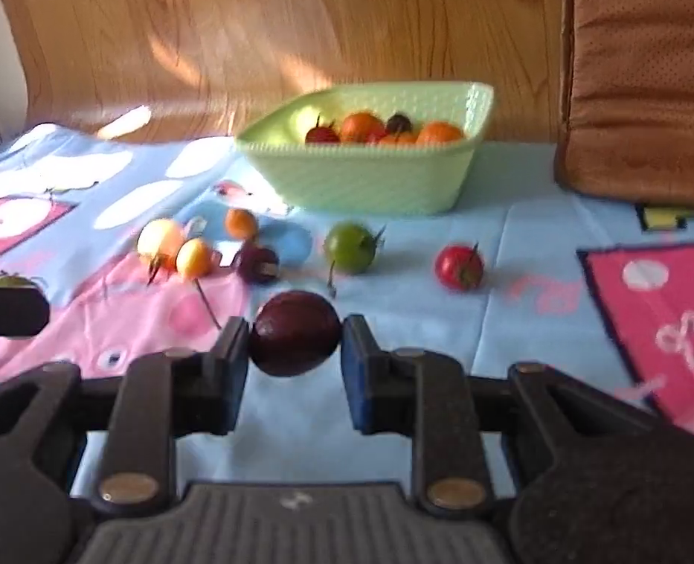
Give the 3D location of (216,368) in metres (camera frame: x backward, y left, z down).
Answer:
(-0.105, 0.025, 0.017)

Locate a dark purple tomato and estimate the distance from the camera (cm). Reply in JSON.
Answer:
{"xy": [296, 332], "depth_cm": 14.0}

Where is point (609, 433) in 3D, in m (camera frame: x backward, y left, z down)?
(-0.075, -0.039, 0.024)

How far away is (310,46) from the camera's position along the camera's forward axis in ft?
1.675

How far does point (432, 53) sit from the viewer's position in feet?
1.569

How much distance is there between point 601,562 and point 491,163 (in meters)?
0.405

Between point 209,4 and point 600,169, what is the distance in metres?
0.412

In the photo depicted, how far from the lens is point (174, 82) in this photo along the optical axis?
586 mm

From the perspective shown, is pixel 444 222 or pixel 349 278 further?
pixel 444 222

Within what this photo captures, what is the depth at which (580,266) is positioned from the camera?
288mm

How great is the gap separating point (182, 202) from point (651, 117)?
1.322 ft

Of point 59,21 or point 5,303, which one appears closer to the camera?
point 5,303

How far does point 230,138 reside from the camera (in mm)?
538

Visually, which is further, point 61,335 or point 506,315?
point 61,335

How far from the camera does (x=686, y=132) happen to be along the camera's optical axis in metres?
0.398

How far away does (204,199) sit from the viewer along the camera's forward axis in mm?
413

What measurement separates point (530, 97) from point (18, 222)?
47.9cm

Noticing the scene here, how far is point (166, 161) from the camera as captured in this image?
1.672 ft
